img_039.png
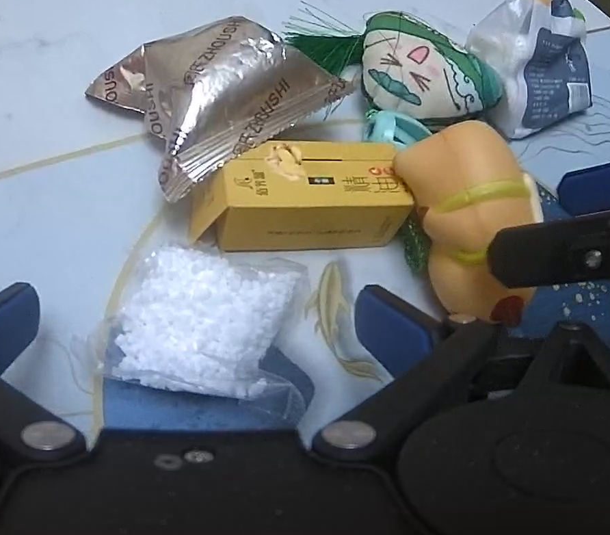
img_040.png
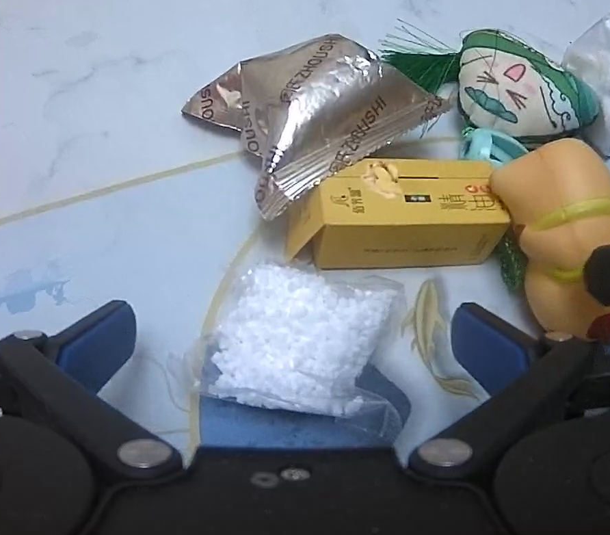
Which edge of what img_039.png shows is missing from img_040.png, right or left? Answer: right
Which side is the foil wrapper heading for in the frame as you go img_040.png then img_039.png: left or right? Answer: left
